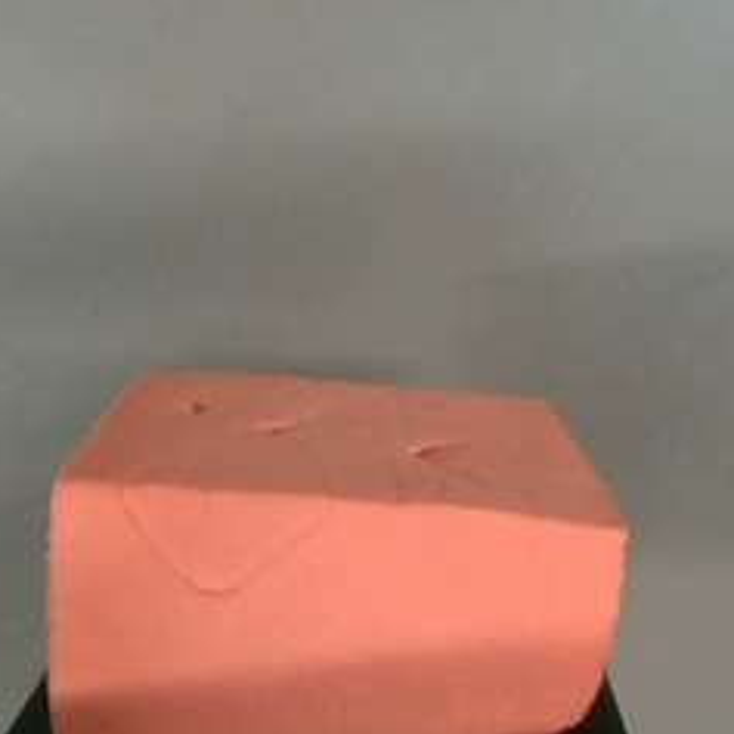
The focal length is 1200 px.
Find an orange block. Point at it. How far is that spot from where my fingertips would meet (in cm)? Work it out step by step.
Where the fingertips would meet: at (324, 707), depth ≈ 16.4 cm
Orange block: at (339, 593), depth ≈ 12.2 cm
Forward = object depth - fingertip depth = 12.2 - 16.4 = -4.2 cm
Right of the fingertips ≈ 0.4 cm
Down from the fingertips ≈ -2.7 cm
Straight-line distance = √(forward² + right² + down²) = √((-4.2)² + 0.4² + (-2.7)²) = 5.0 cm
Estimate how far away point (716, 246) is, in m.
0.250
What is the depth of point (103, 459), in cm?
12.8
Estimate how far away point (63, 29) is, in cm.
25.3
